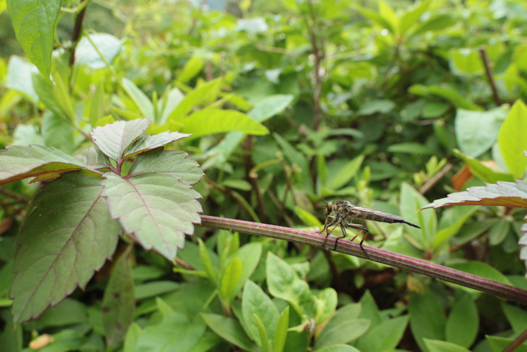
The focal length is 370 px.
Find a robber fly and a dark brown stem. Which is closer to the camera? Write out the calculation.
Robber fly: at (351, 212), depth ≈ 9.8 cm
Dark brown stem: at (489, 76), depth ≈ 18.5 cm
Comparison: 9.8 < 18.5
Closer: robber fly
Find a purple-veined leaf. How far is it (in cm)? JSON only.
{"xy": [61, 244], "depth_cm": 7.6}
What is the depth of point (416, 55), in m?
0.235
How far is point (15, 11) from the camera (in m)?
0.084
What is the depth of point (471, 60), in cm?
19.7
